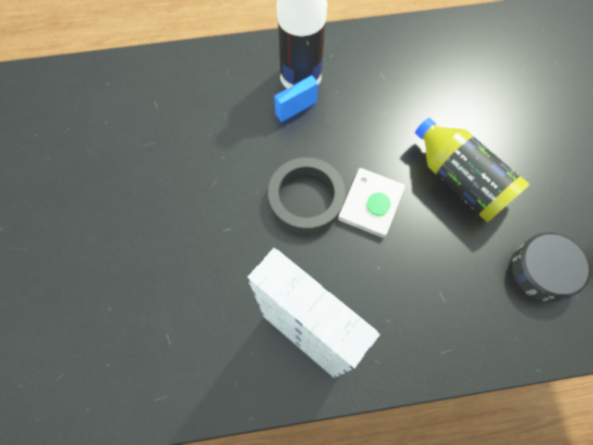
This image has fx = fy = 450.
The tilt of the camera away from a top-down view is 21°.
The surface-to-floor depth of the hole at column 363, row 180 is 0.6 centimeters.
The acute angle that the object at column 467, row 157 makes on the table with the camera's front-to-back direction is 40°.
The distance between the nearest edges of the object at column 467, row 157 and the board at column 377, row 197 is 4.2 centimeters.
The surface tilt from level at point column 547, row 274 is 0°.
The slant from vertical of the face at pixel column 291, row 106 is 0°.
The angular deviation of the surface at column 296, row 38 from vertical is 0°.
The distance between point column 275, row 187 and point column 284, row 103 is 12.5 centimeters.
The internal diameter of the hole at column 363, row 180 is 1.1 centimeters.
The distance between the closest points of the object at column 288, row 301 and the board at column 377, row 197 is 13.0 centimeters.
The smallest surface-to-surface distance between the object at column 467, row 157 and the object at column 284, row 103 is 15.2 centimeters.
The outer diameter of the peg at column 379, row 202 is 3.3 centimeters.
